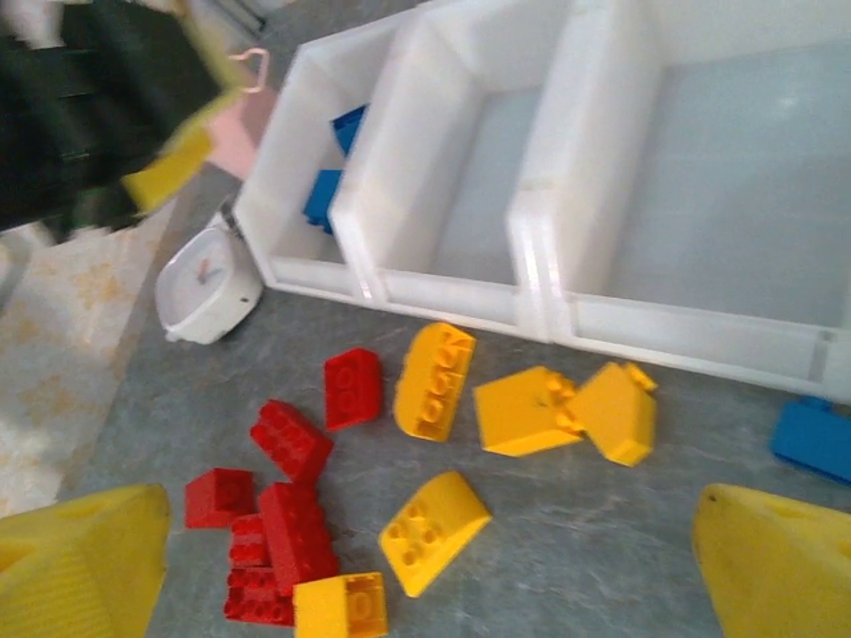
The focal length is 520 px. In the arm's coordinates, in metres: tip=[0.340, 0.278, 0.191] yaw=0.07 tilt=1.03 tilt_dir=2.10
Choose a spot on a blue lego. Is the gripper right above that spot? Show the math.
Blue lego: pixel (811, 435)
Where the gripper would land: (673, 532)
Offset right in the picture ≈ 0.057 m
Offset up in the picture ≈ 0.029 m
Picture right, in the arm's axes = (cos(yaw), sin(yaw)) = (cos(0.07), sin(0.07)) = (0.998, 0.070)
Picture up, in the arm's axes = (-sin(yaw), cos(yaw)) = (-0.070, 0.998)
Move = offset right * picture right + offset up * picture up = 0.057 * (0.998, 0.070) + 0.029 * (-0.070, 0.998) = (0.055, 0.033) m
New position = tip + move = (0.340, 0.278) + (0.055, 0.033) = (0.395, 0.311) m
Distance to move = sqrt(0.055^2 + 0.033^2) = 0.064 m
Lined up (within 0.02 m)? 0.064 >= 0.02, so no
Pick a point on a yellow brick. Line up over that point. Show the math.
Yellow brick: pixel (444, 515)
Where the gripper would land: (673, 532)
Offset right in the picture ≈ -0.106 m
Offset up in the picture ≈ 0.009 m
Picture right, in the arm's axes = (cos(yaw), sin(yaw)) = (cos(0.07), sin(0.07)) = (0.998, 0.070)
Picture up, in the arm's axes = (-sin(yaw), cos(yaw)) = (-0.070, 0.998)
Move = offset right * picture right + offset up * picture up = -0.106 * (0.998, 0.070) + 0.009 * (-0.070, 0.998) = (-0.106, 0.002) m
New position = tip + move = (0.340, 0.278) + (-0.106, 0.002) = (0.234, 0.280) m
Distance to move = sqrt((-0.106)^2 + 0.002^2) = 0.106 m
Lined up to begin with (within 0.02 m)? 0.106 >= 0.02, so no
